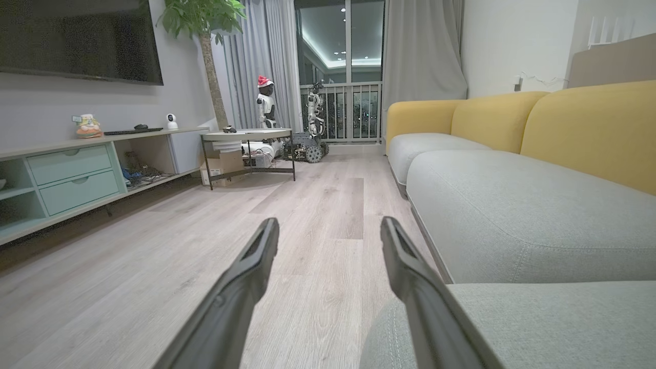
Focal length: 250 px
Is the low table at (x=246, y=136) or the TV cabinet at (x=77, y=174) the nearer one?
The TV cabinet
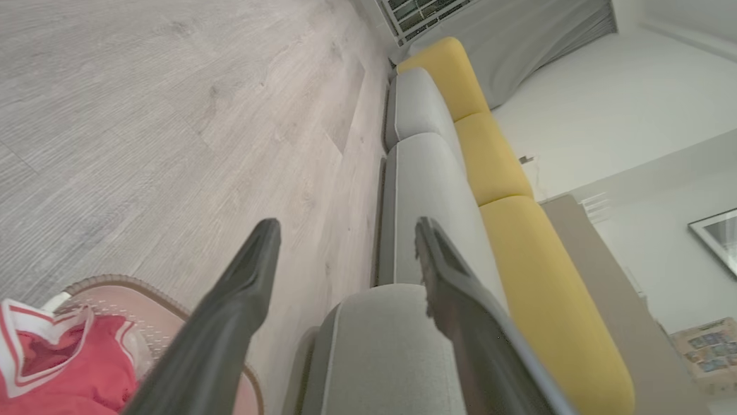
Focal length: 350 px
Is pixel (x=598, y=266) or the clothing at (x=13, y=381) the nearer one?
The clothing at (x=13, y=381)
